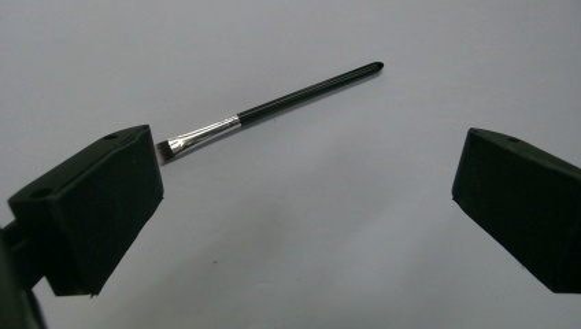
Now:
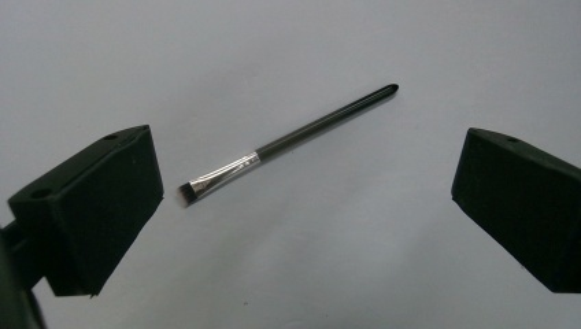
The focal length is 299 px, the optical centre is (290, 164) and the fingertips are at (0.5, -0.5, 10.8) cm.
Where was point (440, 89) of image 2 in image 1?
[425, 70]
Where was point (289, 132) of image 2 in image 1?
[271, 100]
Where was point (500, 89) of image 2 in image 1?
[486, 75]
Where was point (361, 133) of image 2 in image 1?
[344, 105]
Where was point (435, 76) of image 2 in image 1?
[420, 57]
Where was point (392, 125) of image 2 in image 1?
[376, 99]
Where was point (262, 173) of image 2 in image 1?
[242, 138]
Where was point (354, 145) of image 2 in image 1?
[336, 116]
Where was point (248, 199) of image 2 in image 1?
[226, 161]
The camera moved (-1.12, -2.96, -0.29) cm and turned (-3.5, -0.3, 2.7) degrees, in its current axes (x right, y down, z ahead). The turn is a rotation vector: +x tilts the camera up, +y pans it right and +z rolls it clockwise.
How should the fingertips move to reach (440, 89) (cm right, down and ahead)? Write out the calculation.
Match in image 1: (425, 70)
Lens distortion: small
With the camera's turn undone = (425, 70) rotated by (3.5, 0.3, -2.7) degrees = (425, 43)
Shift in y = 43 − 89 = -46 px
Pixels from centre = 43 − 164 = -121 px
Depth = (focal length × move down − pixels from centre × move ahead) ÷ shift = (299 × (-2.96) − (-121) × (-0.29)) ÷ (-46) = (-885.04 − 35.09) ÷ (-46) = -920.13 ÷ (-46) = 20.0 cm
Right of the camera = (x − centre x) × depth ÷ focal length = (440 − 290) × 20.0 ÷ 299 = 10.0 cm
Down from the camera = (y − centre y) × depth ÷ focal length = (89 − 164) × 20.0 ÷ 299 = -5.0 cm
From the fingertips = (right, down, depth) − fingertips = (10.0, -5.0, 20.0) − (0.5, -0.5, 10.8) = (9.5, -4.5, 9.2) cm
Between the fingers? no
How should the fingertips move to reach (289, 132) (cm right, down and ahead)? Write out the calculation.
Match in image 1: (271, 100)
Lens distortion: small
With the camera's turn undone = (271, 100) rotated by (3.5, 0.3, -2.7) degrees = (269, 82)
Shift in y = 82 − 132 = -50 px
Pixels from centre = 82 − 164 = -82 px
Depth = (focal length × move down − pixels from centre × move ahead) ÷ shift = (299 × (-2.96) − (-82) × (-0.29)) ÷ (-50) = (-885.04 − 23.78) ÷ (-50) = -908.82 ÷ (-50) = 18.2 cm
Right of the camera = (x − centre x) × depth ÷ focal length = (289 − 290) × 18.2 ÷ 299 = -0.1 cm
Down from the camera = (y − centre y) × depth ÷ focal length = (132 − 164) × 18.2 ÷ 299 = -1.9 cm
From the fingertips = (right, down, depth) − fingertips = (-0.1, -1.9, 18.2) − (0.5, -0.5, 10.8) = (-0.6, -1.4, 7.4) cm
Between the fingers? no
